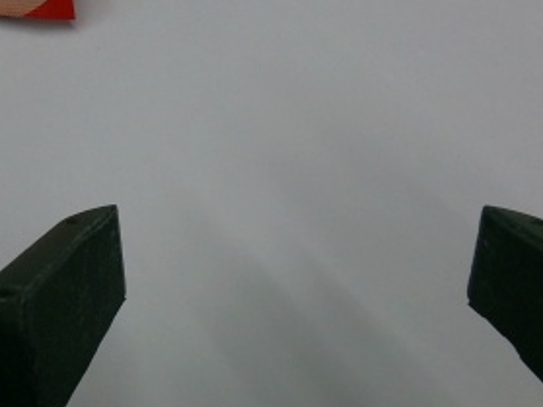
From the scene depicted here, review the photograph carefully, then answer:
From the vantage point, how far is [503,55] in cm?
21.4

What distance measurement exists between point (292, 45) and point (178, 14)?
0.188 feet

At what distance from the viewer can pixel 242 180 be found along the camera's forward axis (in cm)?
15.8

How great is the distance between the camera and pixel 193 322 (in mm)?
131

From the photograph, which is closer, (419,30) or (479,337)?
(479,337)

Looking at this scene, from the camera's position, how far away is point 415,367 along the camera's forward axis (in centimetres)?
13.3

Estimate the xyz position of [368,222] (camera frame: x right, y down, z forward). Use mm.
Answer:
(35, 7, 156)

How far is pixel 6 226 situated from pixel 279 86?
118 millimetres

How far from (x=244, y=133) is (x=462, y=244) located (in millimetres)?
92

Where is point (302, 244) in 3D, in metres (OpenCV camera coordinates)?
(0.011, 0.014, 0.148)

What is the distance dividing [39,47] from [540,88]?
0.23 meters

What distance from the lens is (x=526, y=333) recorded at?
0.08m

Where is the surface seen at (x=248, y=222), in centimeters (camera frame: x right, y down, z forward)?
(-0.8, 0.7, 15.0)

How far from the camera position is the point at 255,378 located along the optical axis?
0.410ft

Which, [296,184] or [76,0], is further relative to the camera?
[76,0]

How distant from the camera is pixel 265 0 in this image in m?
0.21

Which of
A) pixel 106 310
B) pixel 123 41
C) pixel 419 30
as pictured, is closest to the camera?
pixel 106 310

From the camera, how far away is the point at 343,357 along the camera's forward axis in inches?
5.17

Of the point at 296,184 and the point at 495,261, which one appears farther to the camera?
the point at 296,184

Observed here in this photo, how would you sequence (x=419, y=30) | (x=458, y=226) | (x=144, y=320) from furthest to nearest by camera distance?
(x=419, y=30), (x=458, y=226), (x=144, y=320)

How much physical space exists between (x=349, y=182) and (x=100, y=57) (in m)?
0.12

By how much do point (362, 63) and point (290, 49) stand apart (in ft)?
0.11

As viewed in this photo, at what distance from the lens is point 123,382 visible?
0.12 m
